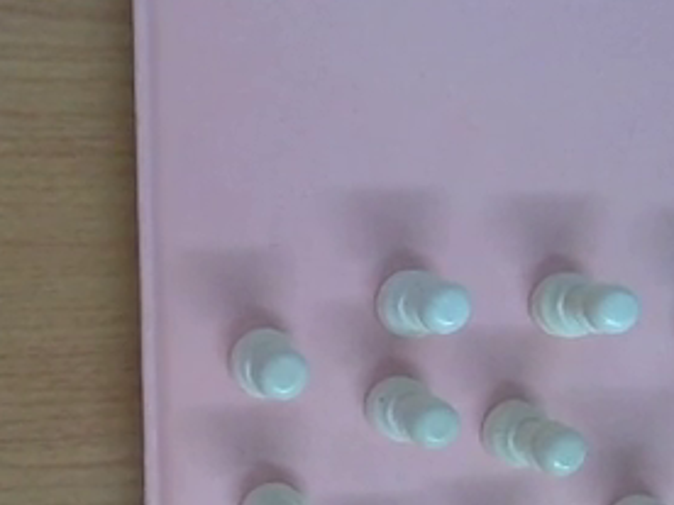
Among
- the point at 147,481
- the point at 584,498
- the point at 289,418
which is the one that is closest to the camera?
the point at 147,481

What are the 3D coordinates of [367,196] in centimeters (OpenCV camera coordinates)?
(0.7, -1.3, 23.1)

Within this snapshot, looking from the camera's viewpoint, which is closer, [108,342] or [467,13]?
[108,342]

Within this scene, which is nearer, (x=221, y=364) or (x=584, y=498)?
(x=221, y=364)

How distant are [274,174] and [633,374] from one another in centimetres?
10.4

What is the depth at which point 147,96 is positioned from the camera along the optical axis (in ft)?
0.687

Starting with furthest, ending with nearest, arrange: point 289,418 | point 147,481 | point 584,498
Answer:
1. point 584,498
2. point 289,418
3. point 147,481

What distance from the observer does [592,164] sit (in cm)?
24.7

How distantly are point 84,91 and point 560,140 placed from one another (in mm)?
115

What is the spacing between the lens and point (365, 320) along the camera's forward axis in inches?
9.10

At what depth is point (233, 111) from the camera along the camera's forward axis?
22.3 cm

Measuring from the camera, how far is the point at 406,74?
0.768 feet

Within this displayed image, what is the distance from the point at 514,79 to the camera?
241mm

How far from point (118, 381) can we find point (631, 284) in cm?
12.9

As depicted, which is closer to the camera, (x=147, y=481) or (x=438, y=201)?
(x=147, y=481)

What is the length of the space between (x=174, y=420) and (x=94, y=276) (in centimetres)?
3.8

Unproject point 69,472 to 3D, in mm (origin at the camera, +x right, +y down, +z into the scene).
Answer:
(-62, 51, 214)

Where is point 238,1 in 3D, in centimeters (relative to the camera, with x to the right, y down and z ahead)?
(-2.3, -5.7, 22.3)

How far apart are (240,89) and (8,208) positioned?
0.196 ft

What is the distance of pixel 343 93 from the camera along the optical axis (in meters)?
0.230

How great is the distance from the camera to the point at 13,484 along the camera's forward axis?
0.211 metres

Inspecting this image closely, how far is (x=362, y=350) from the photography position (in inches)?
9.09
